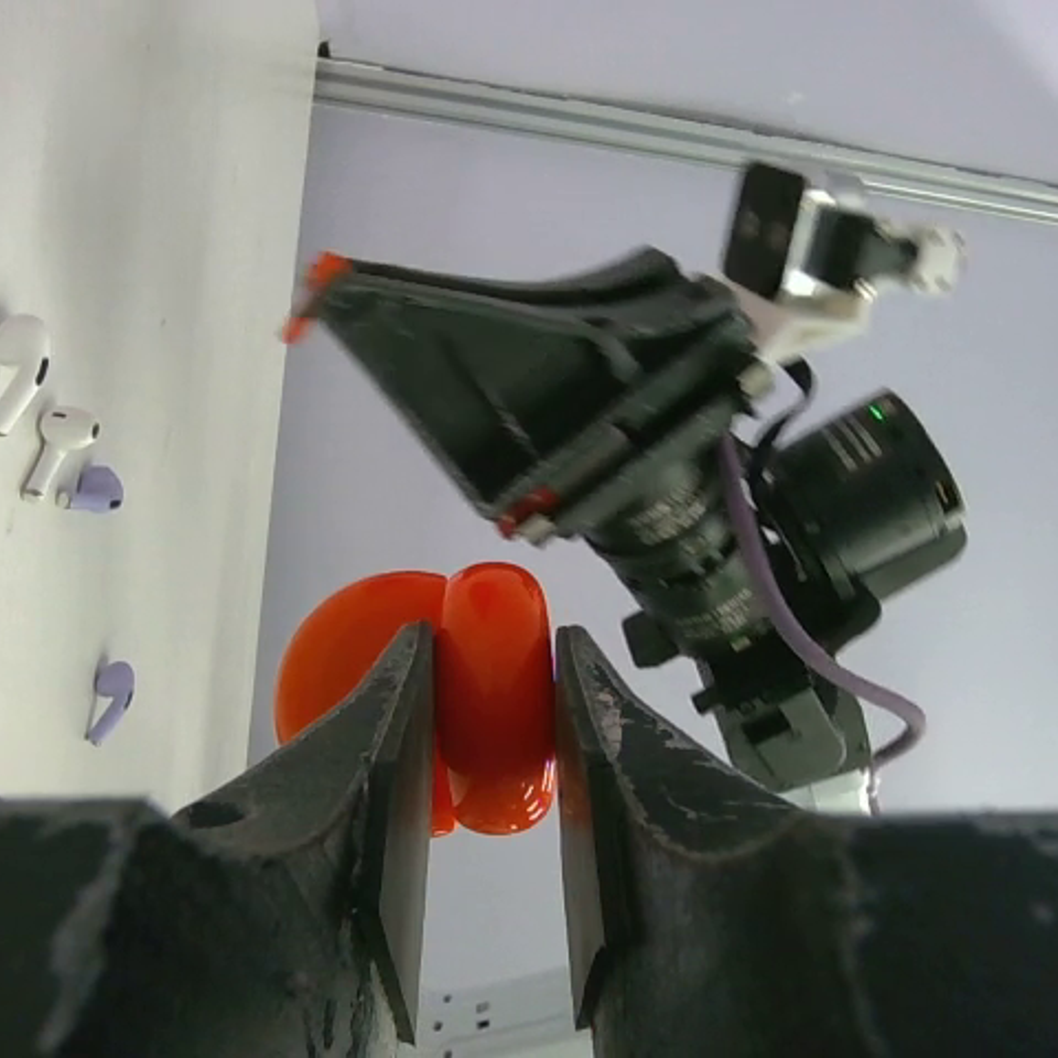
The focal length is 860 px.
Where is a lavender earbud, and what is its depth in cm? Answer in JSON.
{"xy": [113, 682], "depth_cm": 33.7}
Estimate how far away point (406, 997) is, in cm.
9.8
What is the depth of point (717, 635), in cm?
32.8
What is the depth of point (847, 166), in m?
0.868
